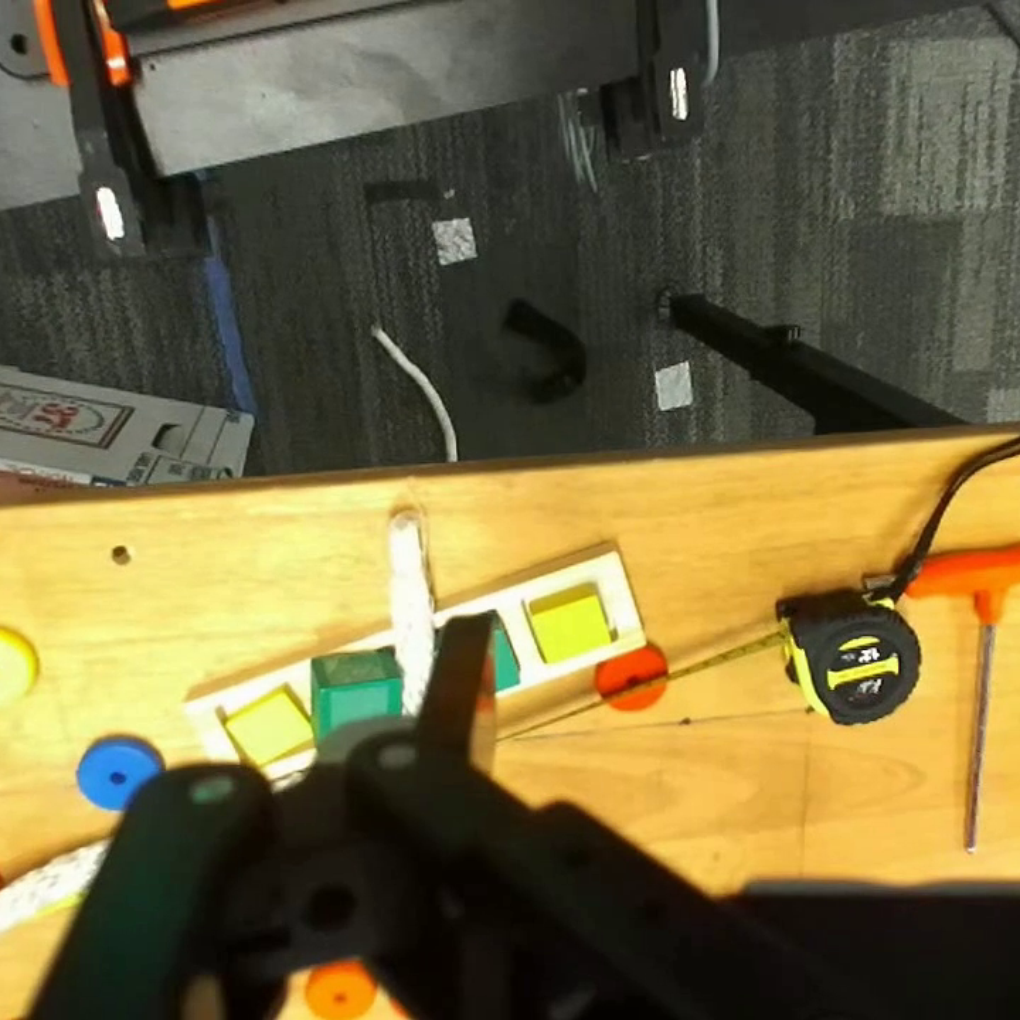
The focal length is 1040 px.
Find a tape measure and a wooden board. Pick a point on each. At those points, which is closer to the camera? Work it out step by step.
Tape measure: at (852, 639), depth ~ 50.0 cm
Wooden board: at (757, 791), depth ~ 56.6 cm
Comparison: 50.0 < 56.6
Answer: tape measure
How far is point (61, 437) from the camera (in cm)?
113.0
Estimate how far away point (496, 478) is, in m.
0.483
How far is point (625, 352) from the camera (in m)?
1.388
